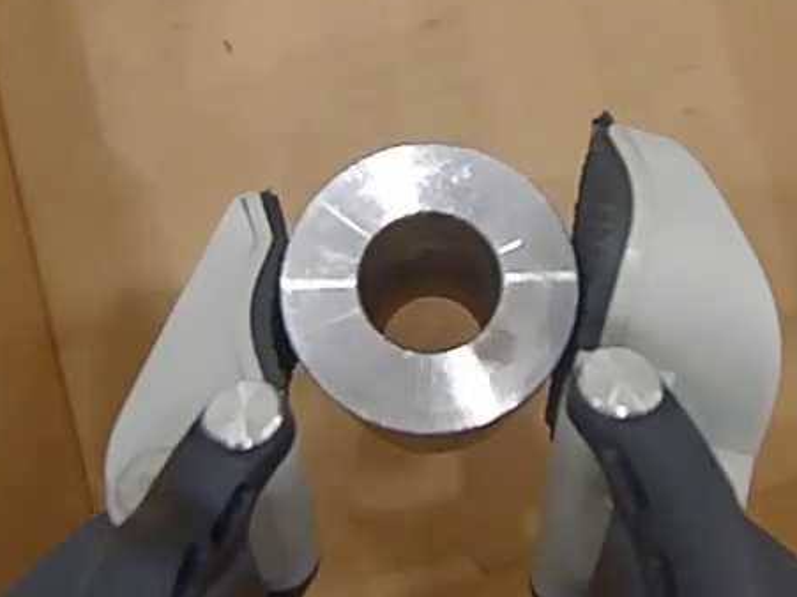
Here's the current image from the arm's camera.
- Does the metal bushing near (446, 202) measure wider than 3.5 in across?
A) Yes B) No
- B
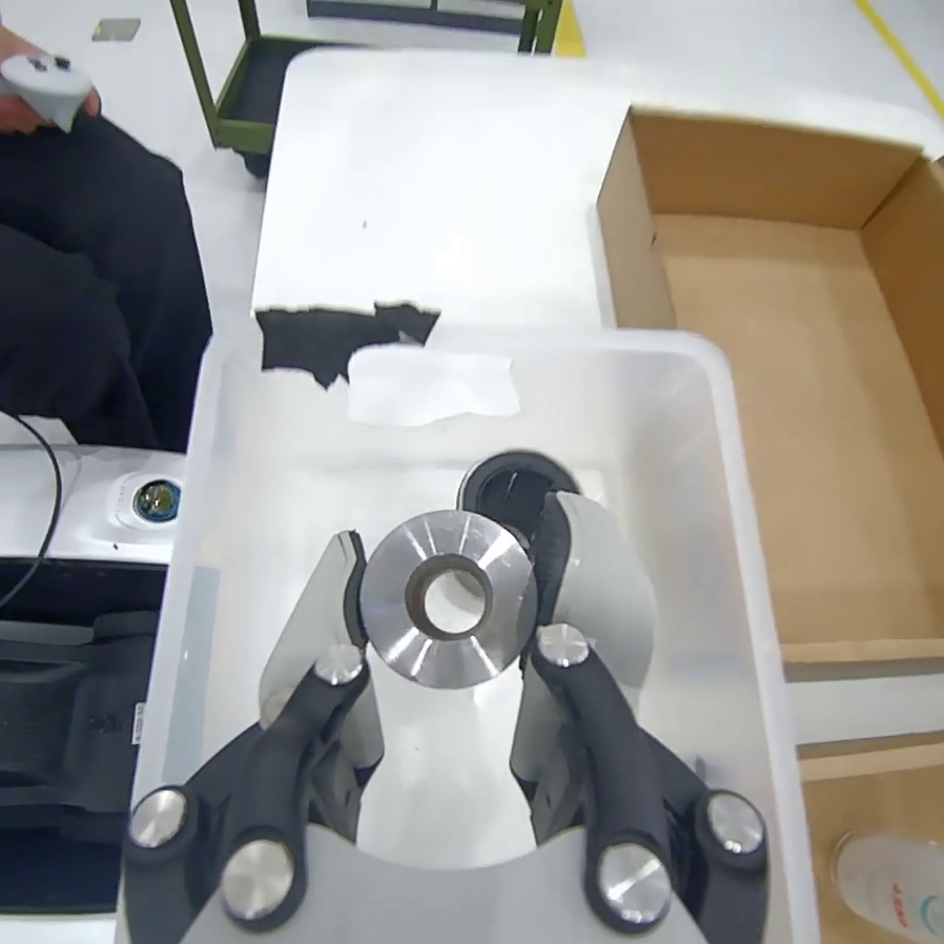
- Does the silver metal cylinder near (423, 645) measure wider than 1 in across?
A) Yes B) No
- A
